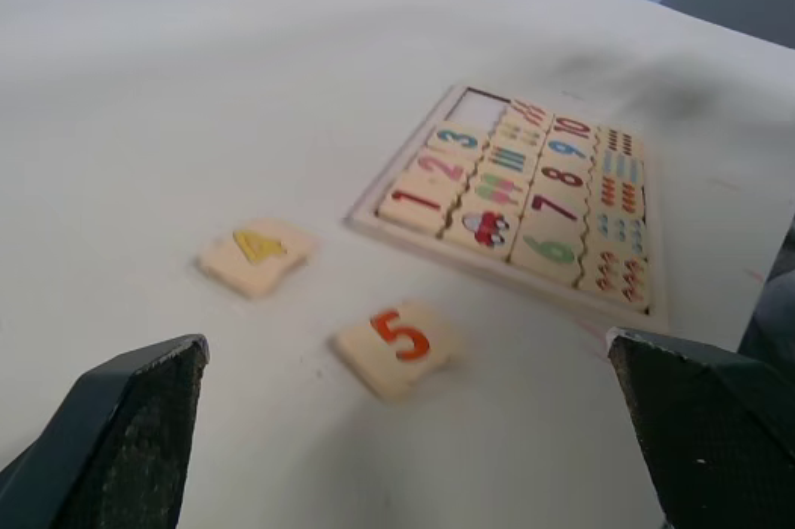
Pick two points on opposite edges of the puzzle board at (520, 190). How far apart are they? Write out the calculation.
Actual span ≈ 12.8 cm
Opposite edges: (402, 147), (660, 242)
Span in pixels = √((660 − 402)² + (242 − 147)²) = 275 px
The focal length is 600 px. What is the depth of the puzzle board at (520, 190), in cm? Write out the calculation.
Depth = focal length × actual span / span in pixels = 600 × 12.8 / 275 = 27.9 cm
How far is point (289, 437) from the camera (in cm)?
15.4
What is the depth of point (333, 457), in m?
0.15
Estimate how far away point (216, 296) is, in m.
0.19
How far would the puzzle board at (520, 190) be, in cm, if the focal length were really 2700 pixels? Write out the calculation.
Depth = focal length × actual span / span in pixels = 2700 × 12.8 / 275 = 125.7 cm
